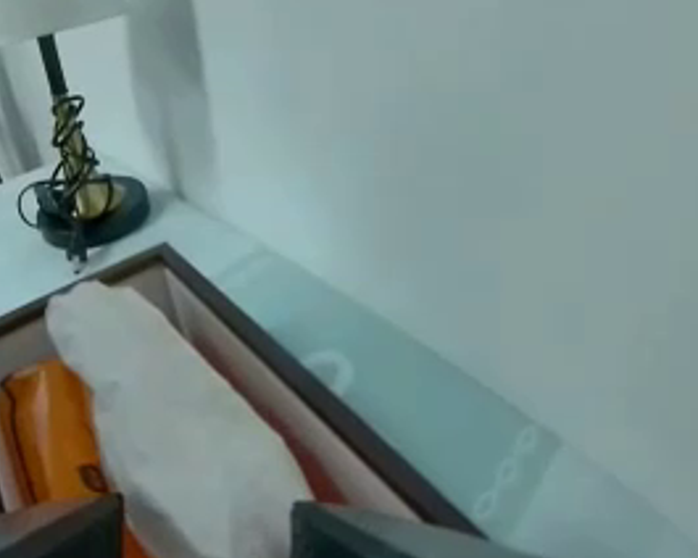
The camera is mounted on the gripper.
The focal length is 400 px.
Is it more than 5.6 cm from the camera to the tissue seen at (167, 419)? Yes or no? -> Yes
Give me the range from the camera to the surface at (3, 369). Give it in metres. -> 0.135 m
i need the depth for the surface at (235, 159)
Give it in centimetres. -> 35.1 cm
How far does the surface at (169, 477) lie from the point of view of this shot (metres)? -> 0.100 m
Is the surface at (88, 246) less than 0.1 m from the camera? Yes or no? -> No
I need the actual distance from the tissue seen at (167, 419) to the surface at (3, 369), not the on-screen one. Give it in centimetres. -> 9.9 cm
